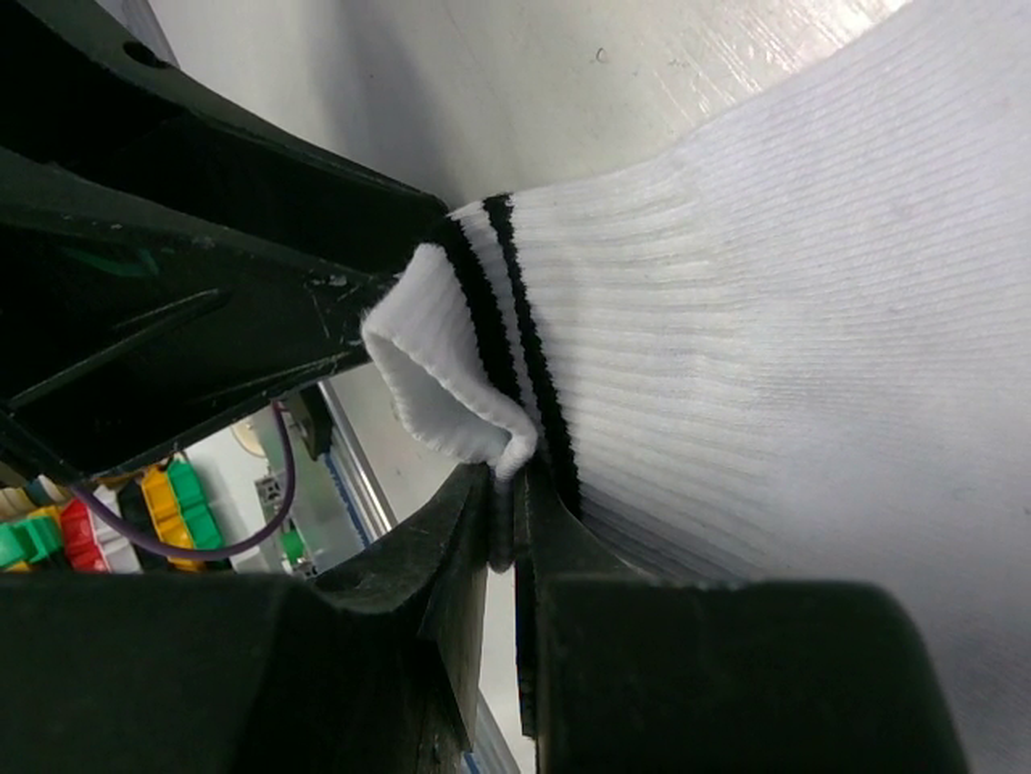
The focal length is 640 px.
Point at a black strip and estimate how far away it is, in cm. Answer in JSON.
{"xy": [492, 342], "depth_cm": 13.6}
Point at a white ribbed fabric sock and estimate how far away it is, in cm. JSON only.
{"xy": [757, 334], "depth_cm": 8.2}
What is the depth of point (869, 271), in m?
0.07
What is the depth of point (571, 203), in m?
0.10
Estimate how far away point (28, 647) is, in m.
0.03
